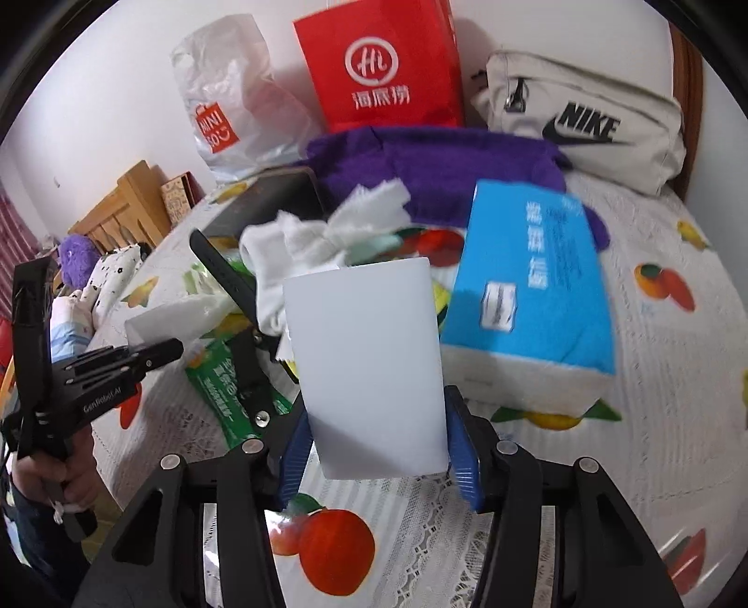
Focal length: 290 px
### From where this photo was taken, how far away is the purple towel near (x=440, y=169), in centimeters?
33 cm

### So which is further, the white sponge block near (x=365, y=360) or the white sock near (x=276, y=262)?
the white sock

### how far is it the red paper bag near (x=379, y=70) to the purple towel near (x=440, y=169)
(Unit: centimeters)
20 cm

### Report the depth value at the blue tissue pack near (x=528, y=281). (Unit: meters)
0.13 m

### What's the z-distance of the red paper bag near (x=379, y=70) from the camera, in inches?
12 in

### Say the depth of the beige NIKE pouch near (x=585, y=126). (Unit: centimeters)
25 cm

